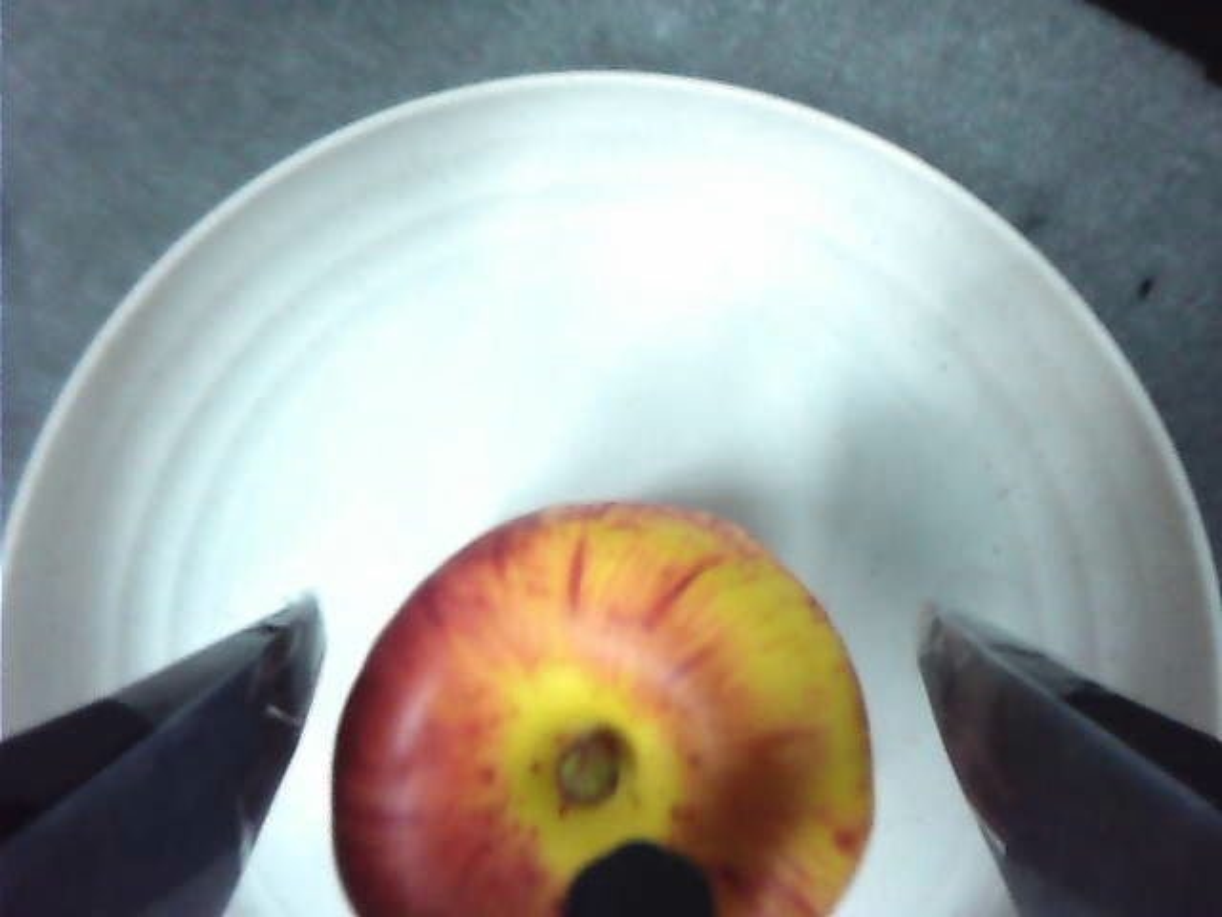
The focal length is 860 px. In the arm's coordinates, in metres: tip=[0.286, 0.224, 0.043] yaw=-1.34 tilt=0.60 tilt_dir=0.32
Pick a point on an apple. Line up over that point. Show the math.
Apple: pixel (608, 677)
Where the gripper would land: (625, 622)
Gap right in the image ≈ -0.001 m
Gap up in the image ≈ -0.007 m
Image right, in the arm's axes = (cos(yaw), sin(yaw)) = (cos(-1.34), sin(-1.34)) = (0.229, -0.973)
Image up, in the arm's axes = (-sin(yaw), cos(yaw)) = (0.973, 0.229)
Move = gap right × image right + gap up × image up = -0.001 × (0.229, -0.973) + (-0.007) × (0.973, 0.229) = (-0.007, -0.001) m
Goal = tip + move = (0.286, 0.224) + (-0.007, -0.001) = (0.279, 0.223) m
Length of the move = √((-0.007)² + (-0.001)²) = 0.007 m
Lined up before moving (within 0.02 m)? 0.007 < 0.02, so yes
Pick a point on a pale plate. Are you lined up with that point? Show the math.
Pale plate: pixel (510, 297)
Where the gripper would land: (625, 622)
Gap right in the image ≈ -0.026 m
Gap up in the image ≈ 0.065 m
Image right, in the arm's axes = (cos(yaw), sin(yaw)) = (cos(-1.34), sin(-1.34)) = (0.229, -0.973)
Image up, in the arm's axes = (-sin(yaw), cos(yaw)) = (0.973, 0.229)
Move = gap right × image right + gap up × image up = -0.026 × (0.229, -0.973) + 0.065 × (0.973, 0.229) = (0.057, 0.040) m
Goal = tip + move = (0.286, 0.224) + (0.057, 0.040) = (0.343, 0.264) m
Length of the move = √(0.057² + 0.040²) = 0.070 m
Lined up (within 0.02 m)? 0.070 ≥ 0.02, so no
